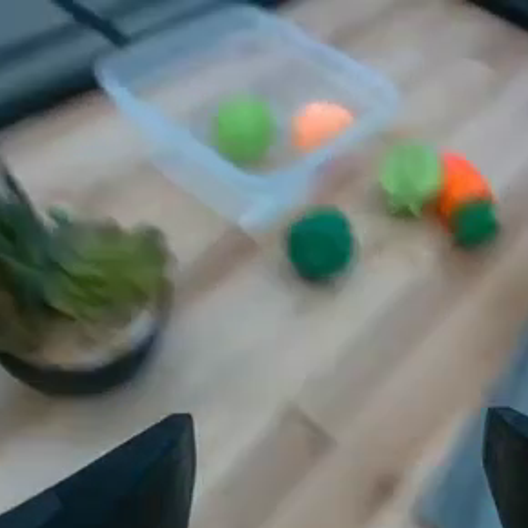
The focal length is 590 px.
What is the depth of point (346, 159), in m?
0.498
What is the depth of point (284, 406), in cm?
35.6
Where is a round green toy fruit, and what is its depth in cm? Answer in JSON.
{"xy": [412, 164], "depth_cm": 44.4}
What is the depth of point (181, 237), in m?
0.425
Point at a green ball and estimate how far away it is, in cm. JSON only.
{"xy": [319, 243], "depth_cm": 38.5}
